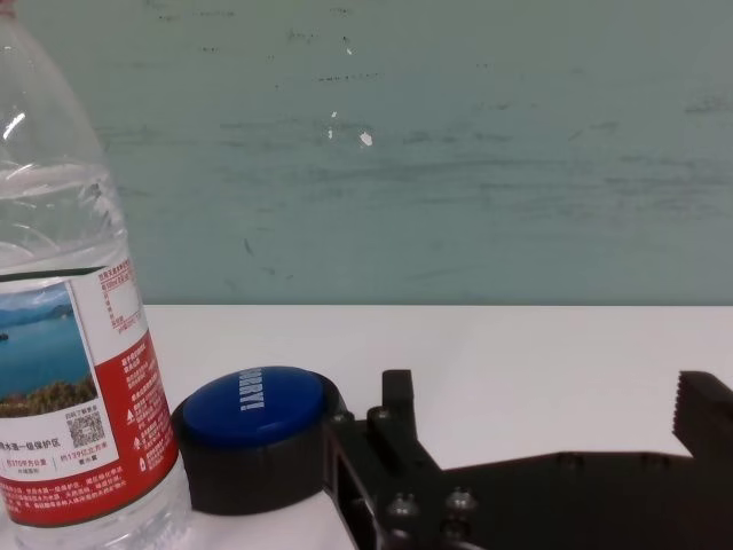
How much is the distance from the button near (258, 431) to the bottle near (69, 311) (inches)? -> 3.9 in
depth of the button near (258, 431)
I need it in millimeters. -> That's 292 mm.
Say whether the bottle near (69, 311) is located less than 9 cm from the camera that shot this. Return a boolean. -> false
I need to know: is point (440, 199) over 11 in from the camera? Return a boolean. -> true
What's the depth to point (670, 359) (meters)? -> That's 0.397 m.
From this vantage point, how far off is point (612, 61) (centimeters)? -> 42.8 cm.
